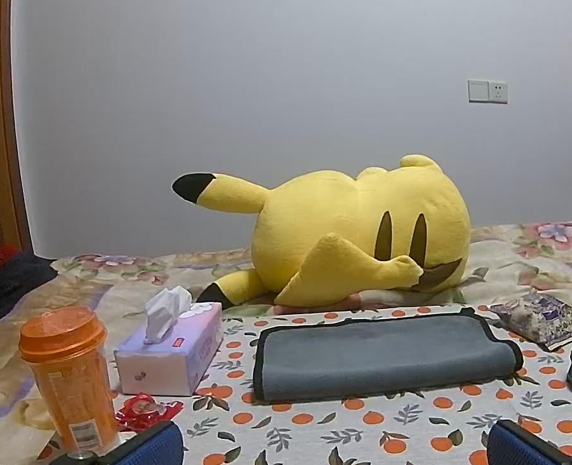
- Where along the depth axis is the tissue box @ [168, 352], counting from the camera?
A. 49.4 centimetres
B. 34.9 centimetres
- A.
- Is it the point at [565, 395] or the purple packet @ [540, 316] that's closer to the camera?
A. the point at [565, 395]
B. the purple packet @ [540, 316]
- A.
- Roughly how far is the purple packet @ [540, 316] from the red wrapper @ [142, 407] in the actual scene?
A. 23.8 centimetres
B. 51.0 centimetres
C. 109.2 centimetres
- B.
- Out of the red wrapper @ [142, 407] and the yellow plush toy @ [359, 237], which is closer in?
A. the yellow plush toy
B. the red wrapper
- B.
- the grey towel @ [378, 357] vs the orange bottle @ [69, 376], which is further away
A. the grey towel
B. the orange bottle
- A.
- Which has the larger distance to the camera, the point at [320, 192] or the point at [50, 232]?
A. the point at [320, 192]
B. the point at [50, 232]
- B.
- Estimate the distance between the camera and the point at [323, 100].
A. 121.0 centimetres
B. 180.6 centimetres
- B.
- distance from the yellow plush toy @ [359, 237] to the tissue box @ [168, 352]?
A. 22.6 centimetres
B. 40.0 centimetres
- B.
